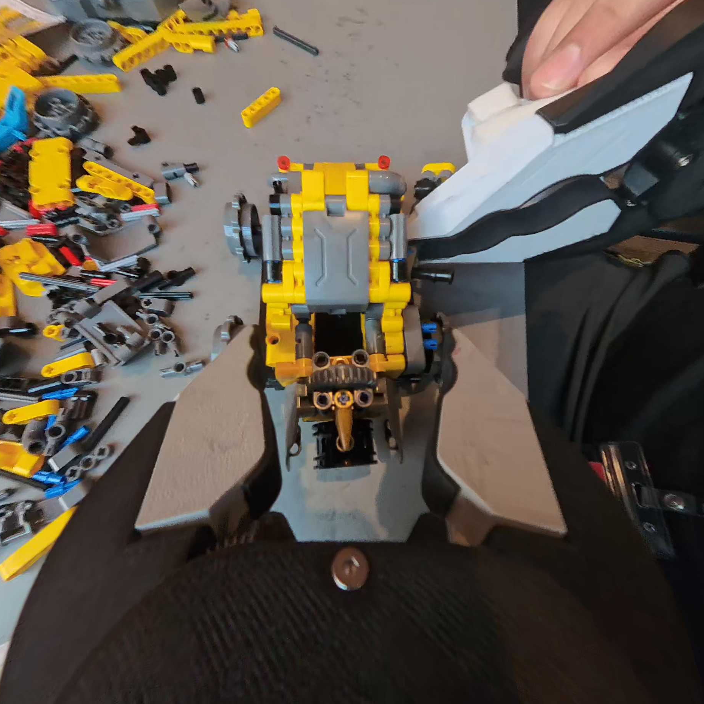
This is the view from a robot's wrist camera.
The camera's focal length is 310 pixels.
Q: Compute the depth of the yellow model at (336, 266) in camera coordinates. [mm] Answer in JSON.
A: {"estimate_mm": 119}
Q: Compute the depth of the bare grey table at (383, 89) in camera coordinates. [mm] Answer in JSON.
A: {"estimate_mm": 264}
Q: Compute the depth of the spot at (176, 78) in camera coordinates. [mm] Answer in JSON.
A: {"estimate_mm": 256}
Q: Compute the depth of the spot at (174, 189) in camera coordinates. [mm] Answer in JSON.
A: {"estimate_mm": 224}
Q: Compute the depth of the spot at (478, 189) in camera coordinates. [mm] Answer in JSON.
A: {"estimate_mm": 118}
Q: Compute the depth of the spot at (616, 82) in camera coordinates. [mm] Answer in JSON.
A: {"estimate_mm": 94}
